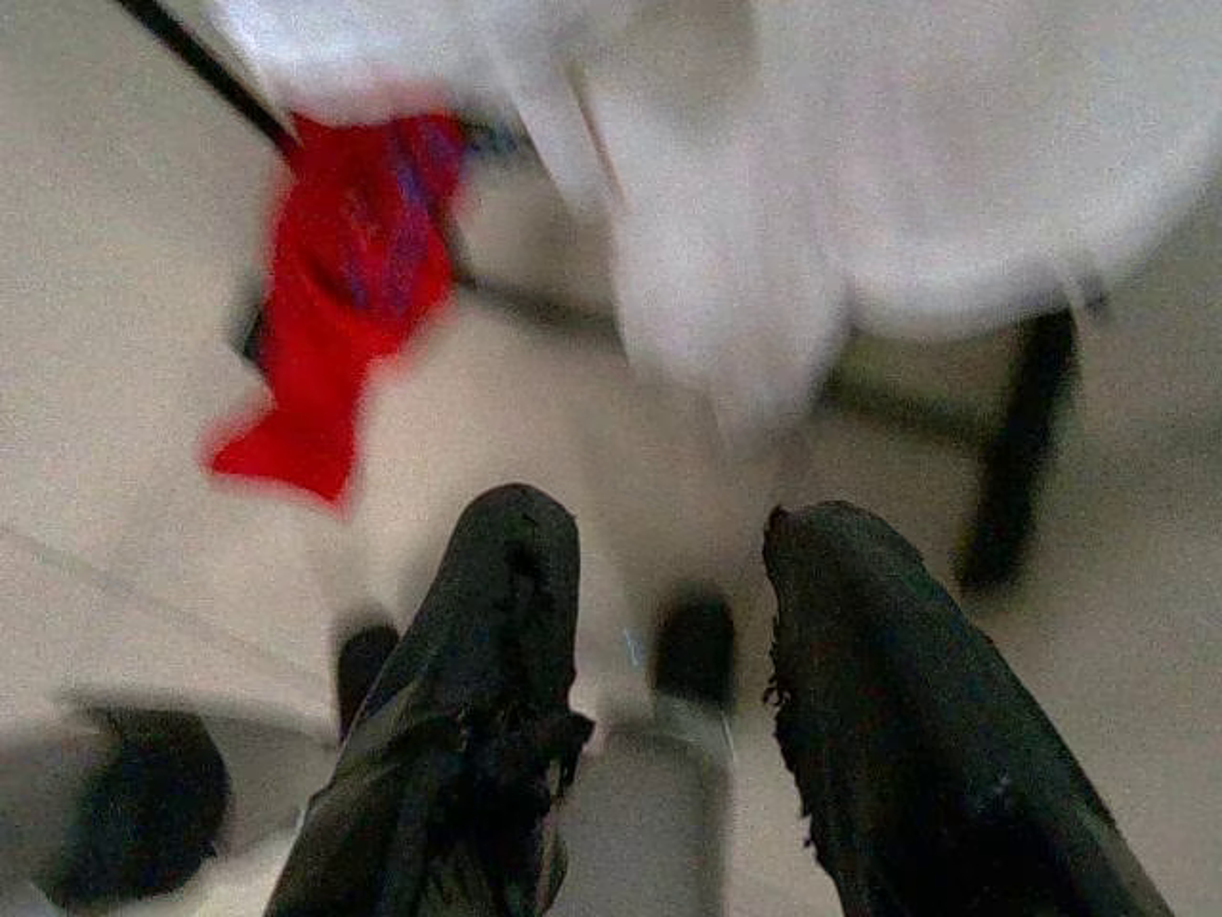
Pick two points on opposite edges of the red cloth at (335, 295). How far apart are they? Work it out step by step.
Actual span ≈ 14.4 cm
Edge pixels: (272, 278), (423, 319)
Span in pixels = √((423 - 272)² + (319 - 278)²) = 156 px
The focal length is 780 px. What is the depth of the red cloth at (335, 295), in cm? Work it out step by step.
Distance from the camera = focal length × actual span / span in pixels = 780 × 14.4 / 156 = 72.0 cm
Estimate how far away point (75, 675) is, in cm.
71.1
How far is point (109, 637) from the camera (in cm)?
71.4
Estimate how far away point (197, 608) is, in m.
0.711
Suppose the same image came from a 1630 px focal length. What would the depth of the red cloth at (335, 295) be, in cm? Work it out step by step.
Distance from the camera = focal length × actual span / span in pixels = 1630 × 14.4 / 156 = 150.5 cm
